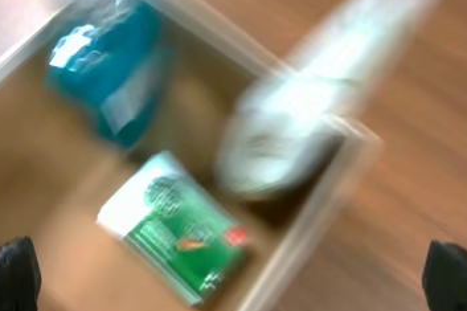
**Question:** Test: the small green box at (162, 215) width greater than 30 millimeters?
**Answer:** Yes

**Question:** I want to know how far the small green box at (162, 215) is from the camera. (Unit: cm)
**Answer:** 29.2

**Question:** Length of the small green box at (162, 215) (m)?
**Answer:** 0.094

